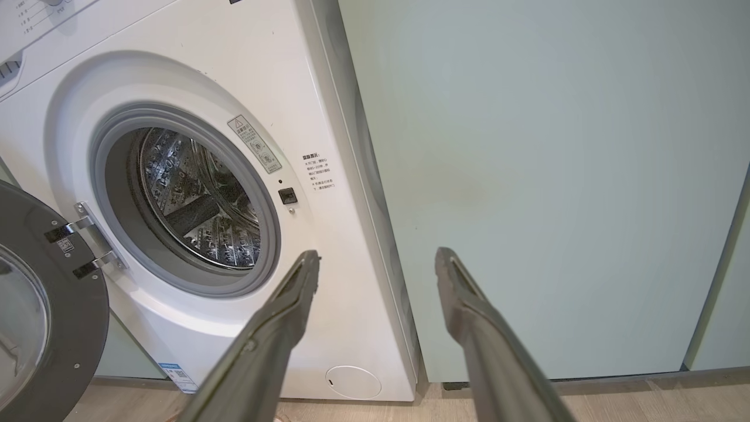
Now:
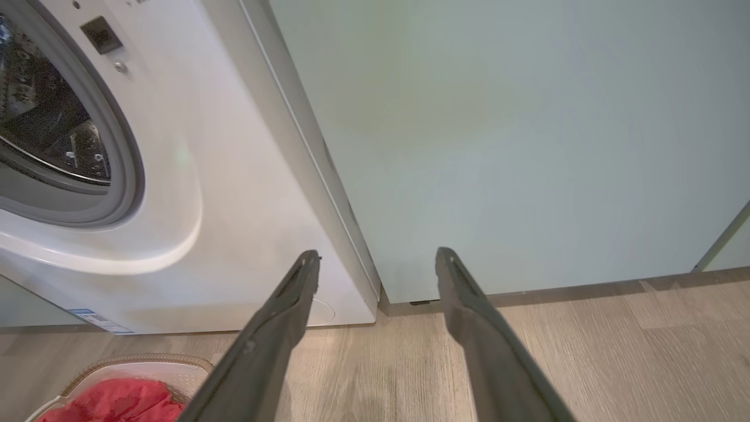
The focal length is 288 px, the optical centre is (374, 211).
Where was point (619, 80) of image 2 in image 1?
[572, 234]
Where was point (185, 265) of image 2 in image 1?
hidden
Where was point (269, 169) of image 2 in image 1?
[361, 270]
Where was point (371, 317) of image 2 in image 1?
[410, 395]
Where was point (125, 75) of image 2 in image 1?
[291, 215]
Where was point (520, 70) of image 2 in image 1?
[512, 227]
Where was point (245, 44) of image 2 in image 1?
[364, 207]
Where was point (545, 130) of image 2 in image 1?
[532, 259]
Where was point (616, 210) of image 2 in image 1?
[596, 314]
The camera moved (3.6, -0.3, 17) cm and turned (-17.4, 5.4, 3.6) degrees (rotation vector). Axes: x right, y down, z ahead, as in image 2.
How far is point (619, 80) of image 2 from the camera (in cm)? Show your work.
Match in image 1: (572, 234)
Lens distortion: too large to triangulate
Depth by eye: about 19.9 cm
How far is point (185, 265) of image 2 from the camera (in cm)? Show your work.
Match in image 1: hidden, so can't triangulate
Depth by eye: about 38.1 cm
